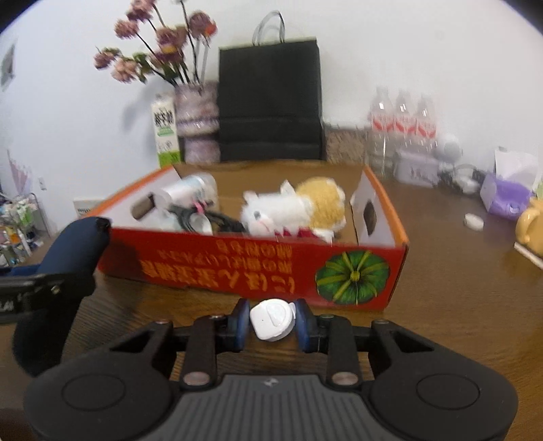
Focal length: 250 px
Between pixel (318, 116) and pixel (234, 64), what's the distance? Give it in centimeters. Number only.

25.0

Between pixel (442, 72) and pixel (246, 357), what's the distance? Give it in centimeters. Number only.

78.0

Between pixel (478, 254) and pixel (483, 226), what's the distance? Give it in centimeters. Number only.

10.2

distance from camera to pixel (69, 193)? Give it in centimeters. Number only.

102.7

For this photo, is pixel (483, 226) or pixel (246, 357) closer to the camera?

pixel (246, 357)

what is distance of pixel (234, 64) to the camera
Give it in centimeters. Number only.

49.9

